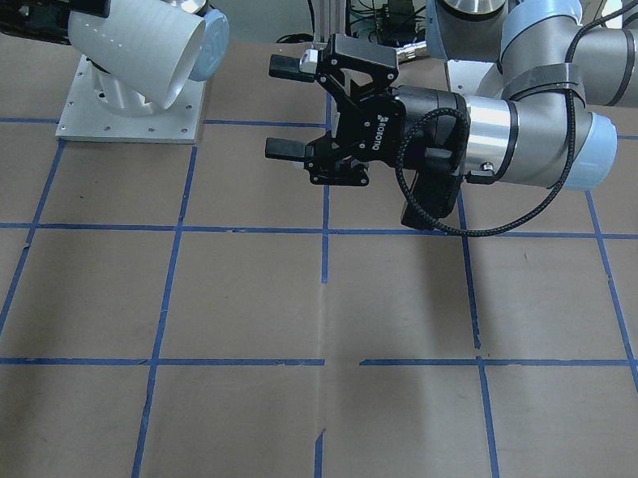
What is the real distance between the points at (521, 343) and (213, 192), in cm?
58.5
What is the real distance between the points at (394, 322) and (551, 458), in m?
0.30
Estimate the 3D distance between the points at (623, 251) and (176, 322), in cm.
75.6
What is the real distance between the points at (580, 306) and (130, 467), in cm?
71.9
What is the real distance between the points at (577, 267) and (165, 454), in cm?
70.6
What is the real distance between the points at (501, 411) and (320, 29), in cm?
82.9
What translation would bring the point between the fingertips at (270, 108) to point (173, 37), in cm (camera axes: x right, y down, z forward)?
-5.9, -3.0, -8.1
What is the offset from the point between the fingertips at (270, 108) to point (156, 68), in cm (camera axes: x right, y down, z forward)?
-7.3, -0.8, -7.7
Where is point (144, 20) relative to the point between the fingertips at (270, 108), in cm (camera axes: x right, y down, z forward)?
-8.0, -4.1, -8.4
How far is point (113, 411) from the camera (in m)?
0.80
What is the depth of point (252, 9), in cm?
230.2
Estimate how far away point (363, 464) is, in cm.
77.9
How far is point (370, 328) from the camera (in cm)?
88.5
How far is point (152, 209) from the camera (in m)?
0.98
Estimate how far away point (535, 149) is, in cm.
51.2
